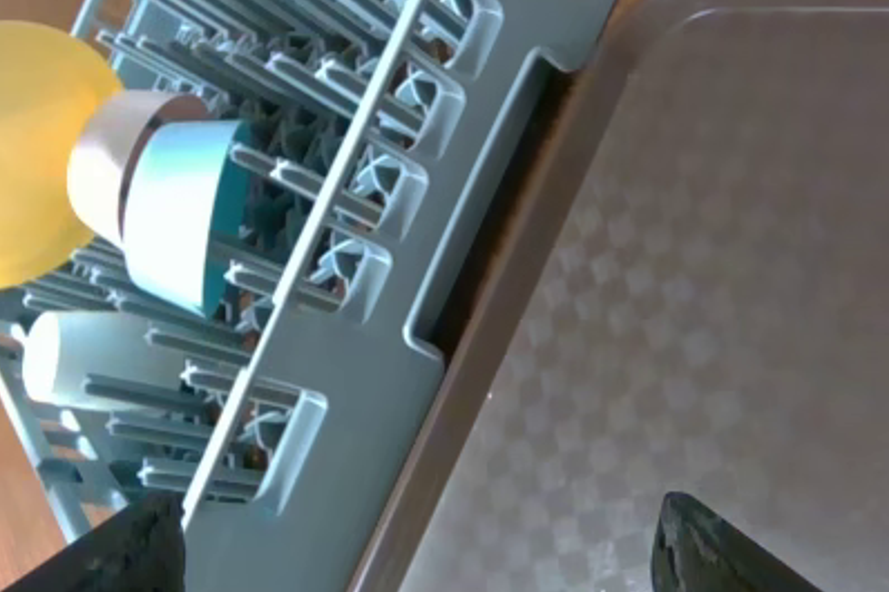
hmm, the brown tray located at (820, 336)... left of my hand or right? right
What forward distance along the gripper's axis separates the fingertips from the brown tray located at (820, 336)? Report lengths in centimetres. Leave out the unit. 14.4
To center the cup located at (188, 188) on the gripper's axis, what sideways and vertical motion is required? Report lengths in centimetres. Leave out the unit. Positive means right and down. -11.7, 3.8
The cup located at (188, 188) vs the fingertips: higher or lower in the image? higher
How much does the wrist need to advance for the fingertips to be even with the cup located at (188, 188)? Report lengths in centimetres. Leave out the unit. 29.4
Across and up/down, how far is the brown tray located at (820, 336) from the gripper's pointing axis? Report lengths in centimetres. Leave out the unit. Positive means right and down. 13.8, 4.5
